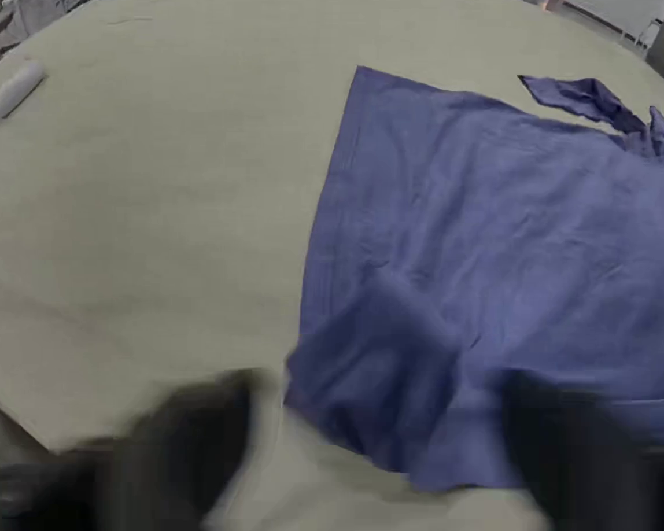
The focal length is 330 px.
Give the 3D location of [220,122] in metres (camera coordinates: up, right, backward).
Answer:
(0.126, -0.105, -0.270)

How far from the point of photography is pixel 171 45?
354mm

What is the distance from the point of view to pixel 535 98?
343 mm

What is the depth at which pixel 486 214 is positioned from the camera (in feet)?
0.773

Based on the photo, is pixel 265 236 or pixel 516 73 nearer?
pixel 265 236

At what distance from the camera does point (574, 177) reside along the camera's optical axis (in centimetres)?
24.9

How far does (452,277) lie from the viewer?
0.690ft

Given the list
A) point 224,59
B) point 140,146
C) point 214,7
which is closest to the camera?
point 140,146

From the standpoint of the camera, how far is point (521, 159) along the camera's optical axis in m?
0.261

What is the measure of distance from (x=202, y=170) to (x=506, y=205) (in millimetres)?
247

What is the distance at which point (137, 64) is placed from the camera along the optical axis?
0.328m

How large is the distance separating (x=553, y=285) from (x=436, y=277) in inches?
3.61

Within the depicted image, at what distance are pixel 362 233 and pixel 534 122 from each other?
25.8 centimetres

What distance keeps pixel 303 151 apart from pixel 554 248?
0.217m

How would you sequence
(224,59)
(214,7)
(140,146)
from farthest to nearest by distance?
(214,7) → (224,59) → (140,146)

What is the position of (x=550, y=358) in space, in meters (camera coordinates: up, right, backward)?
(-0.068, 0.145, -0.186)

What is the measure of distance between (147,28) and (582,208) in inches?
25.81

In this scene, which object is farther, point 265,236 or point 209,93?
point 209,93

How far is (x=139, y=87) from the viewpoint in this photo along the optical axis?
30.1 centimetres

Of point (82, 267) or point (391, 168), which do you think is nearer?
point (82, 267)

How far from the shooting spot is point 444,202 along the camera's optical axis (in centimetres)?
23.9

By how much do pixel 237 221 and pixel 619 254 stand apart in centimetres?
31.3

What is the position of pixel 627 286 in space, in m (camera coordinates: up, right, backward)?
(-0.026, 0.241, -0.198)
